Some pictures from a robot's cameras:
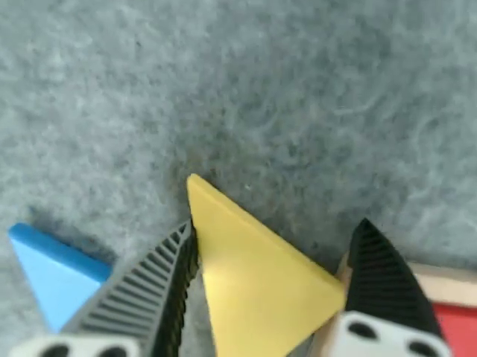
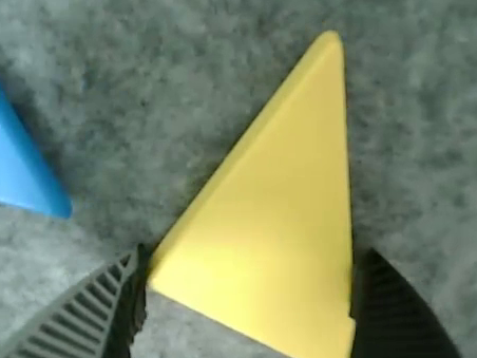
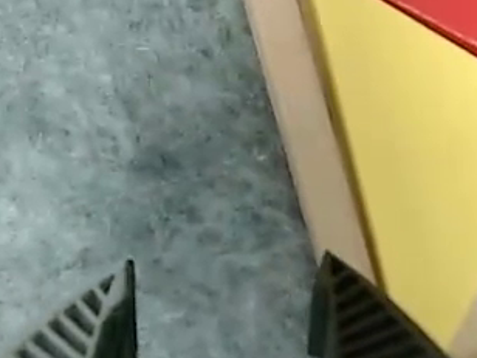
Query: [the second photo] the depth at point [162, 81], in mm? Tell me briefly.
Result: Looks like 93mm.
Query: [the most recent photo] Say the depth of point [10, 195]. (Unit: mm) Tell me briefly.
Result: It's about 147mm away.
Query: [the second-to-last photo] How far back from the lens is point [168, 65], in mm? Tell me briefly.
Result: 91mm.
